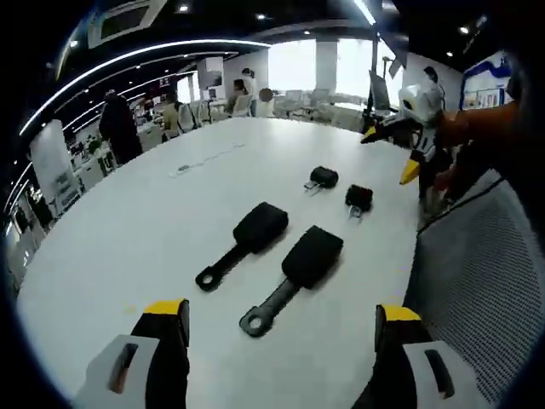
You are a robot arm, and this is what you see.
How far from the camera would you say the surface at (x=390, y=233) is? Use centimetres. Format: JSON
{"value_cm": 34.3}

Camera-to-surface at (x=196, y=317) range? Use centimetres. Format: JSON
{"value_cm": 17.5}

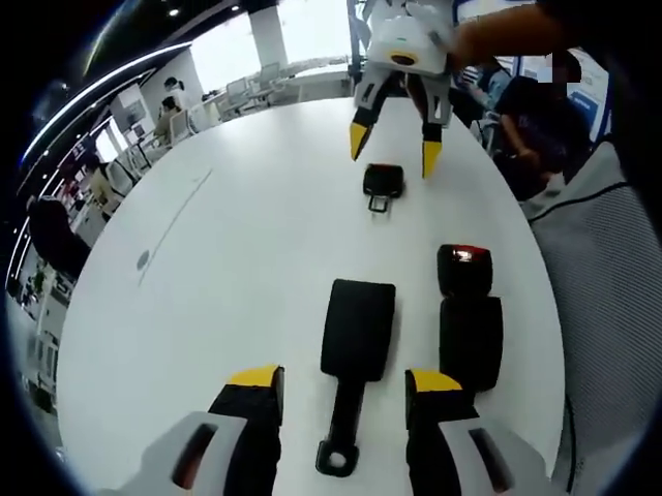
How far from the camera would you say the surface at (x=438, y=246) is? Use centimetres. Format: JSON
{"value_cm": 22.0}

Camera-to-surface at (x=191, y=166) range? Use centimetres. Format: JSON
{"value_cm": 43.4}

